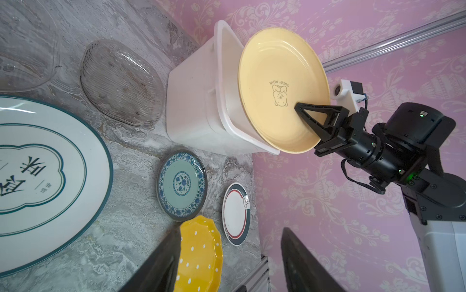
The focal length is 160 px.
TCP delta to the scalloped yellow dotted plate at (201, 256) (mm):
69 left, 320 down, 181 forward
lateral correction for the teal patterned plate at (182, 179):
left
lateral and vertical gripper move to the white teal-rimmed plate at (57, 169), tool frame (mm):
231 left, 40 down
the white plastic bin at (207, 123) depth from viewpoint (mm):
311
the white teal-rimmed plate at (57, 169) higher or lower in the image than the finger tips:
higher
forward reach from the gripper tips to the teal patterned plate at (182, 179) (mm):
257
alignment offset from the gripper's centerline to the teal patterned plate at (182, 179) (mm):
115 left, 163 down
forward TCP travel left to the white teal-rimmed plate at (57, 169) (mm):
123
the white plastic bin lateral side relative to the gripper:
left
